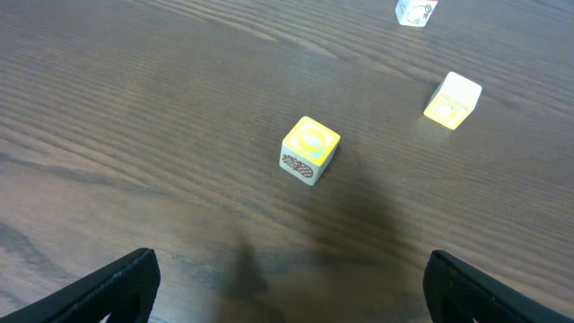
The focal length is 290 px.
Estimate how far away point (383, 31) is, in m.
0.315
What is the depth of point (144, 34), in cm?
27.3
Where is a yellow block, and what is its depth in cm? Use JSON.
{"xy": [311, 139], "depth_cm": 19.3}
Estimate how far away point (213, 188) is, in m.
0.201
